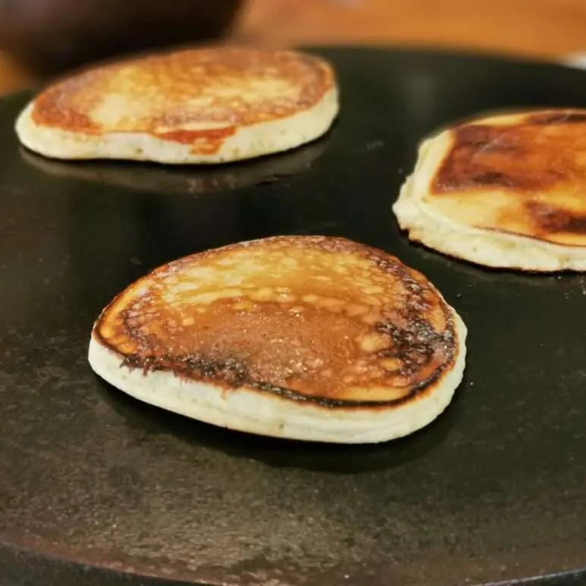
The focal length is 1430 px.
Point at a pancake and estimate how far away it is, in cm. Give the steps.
Pixel: (286, 342)
Opposite edges: (92, 330), (464, 352)
Apparent size = √((464 - 92)² + (352 - 330)²) = 373 px
Actual size ≈ 10.0 cm
Depth = focal length × actual size / apparent size = 1430 × 10.0 / 373 = 38.3 cm
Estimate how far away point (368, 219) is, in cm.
46.7
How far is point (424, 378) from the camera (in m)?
0.375
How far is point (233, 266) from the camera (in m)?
0.417
